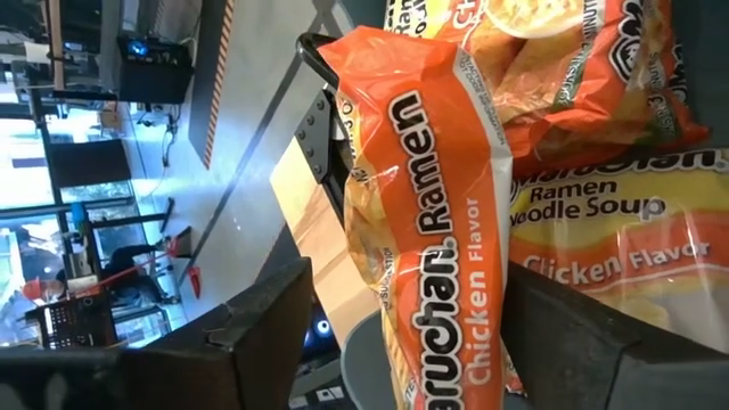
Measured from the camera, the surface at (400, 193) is 90mm away.
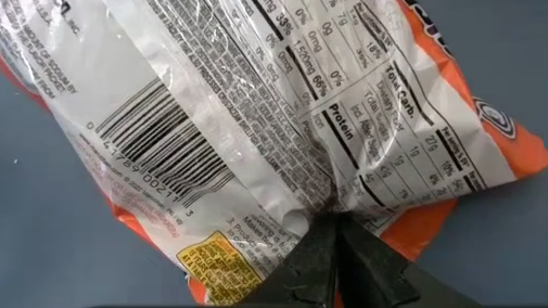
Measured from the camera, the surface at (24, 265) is 141mm away.
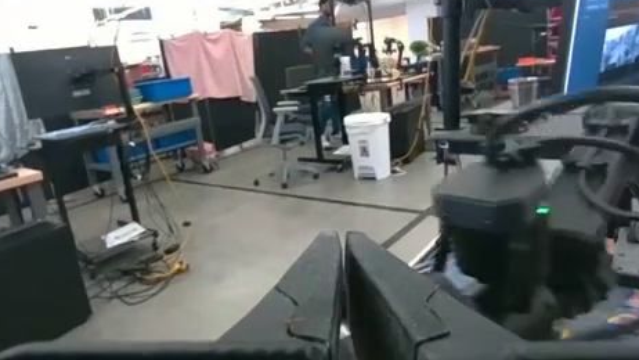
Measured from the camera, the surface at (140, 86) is 4588mm away.
